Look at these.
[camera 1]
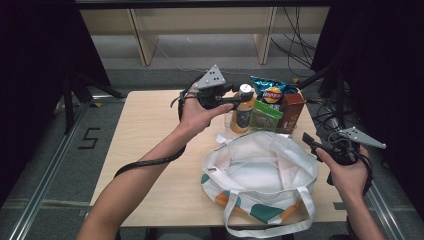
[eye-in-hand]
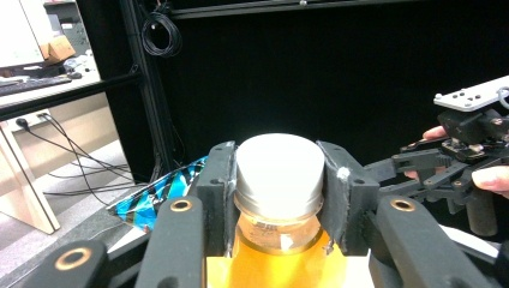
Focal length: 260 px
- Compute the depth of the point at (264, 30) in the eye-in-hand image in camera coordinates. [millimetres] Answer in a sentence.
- The estimated depth of the point at (264, 30) in the eye-in-hand image from the camera is 1029 millimetres.
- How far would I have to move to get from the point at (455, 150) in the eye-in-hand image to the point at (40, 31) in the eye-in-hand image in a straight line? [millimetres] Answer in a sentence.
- A string stretched from the point at (455, 150) in the eye-in-hand image to the point at (40, 31) in the eye-in-hand image would measure 2096 millimetres.
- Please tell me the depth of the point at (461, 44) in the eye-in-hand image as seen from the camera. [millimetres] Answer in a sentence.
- Along the camera's viewing axis, the point at (461, 44) in the eye-in-hand image is 821 millimetres out.
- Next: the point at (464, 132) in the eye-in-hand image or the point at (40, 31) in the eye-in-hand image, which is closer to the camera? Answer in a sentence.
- Measured from the camera, the closer of the point at (464, 132) in the eye-in-hand image and the point at (40, 31) in the eye-in-hand image is the point at (464, 132) in the eye-in-hand image.
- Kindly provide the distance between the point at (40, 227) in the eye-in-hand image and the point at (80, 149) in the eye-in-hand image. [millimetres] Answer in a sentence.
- In the real scene, the point at (40, 227) in the eye-in-hand image and the point at (80, 149) in the eye-in-hand image are separated by 467 millimetres, point to point.
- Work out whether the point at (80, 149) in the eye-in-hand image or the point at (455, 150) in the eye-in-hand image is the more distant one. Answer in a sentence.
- Of the point at (80, 149) in the eye-in-hand image and the point at (455, 150) in the eye-in-hand image, the more remote from the camera is the point at (80, 149) in the eye-in-hand image.
